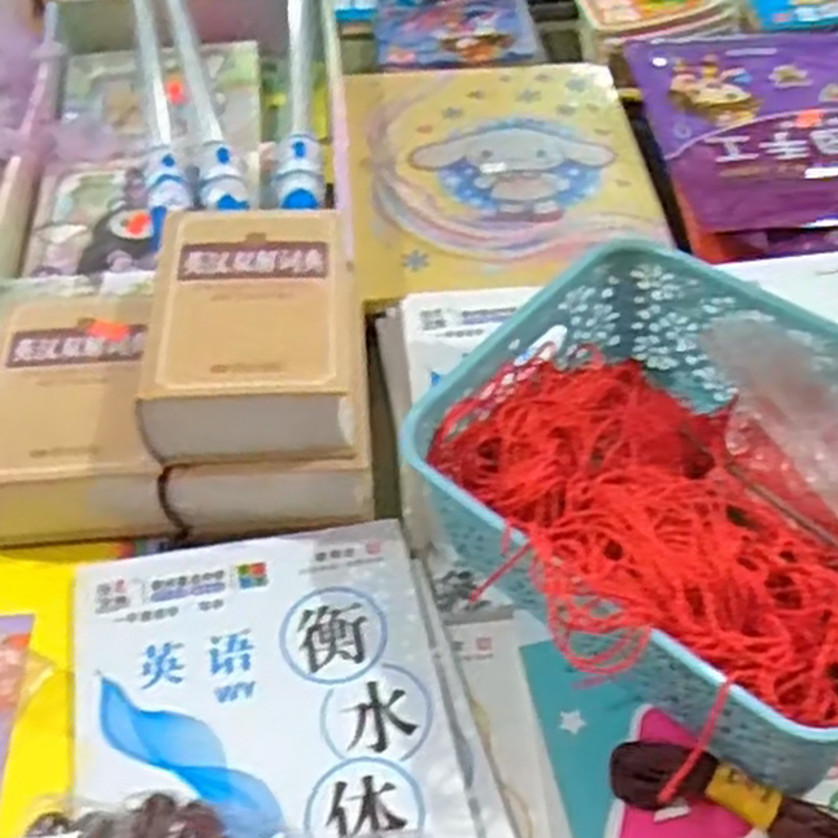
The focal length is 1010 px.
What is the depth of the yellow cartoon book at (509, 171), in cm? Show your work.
Edges: (348, 188), (656, 190)
Actual size ≈ 25.5 cm
Apparent size = √((656 − 348)² + (190 − 188)²) = 308 px
Distance = focal length × actual size ÷ apparent size = 1010 × 25.5 ÷ 308 = 83.6 cm
